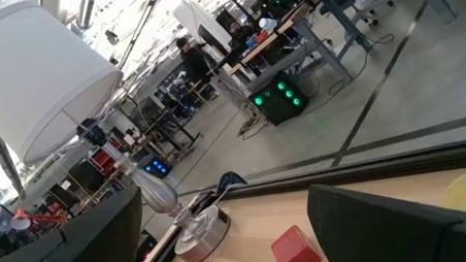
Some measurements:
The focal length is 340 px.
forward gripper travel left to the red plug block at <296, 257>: 23 centimeters.
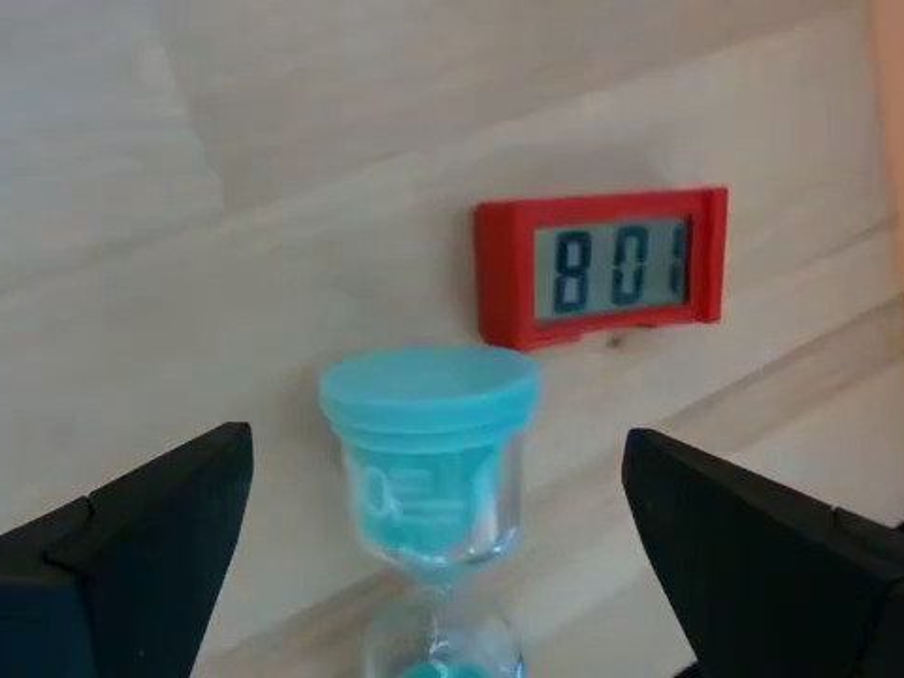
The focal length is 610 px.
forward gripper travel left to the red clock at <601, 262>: 5 centimeters.
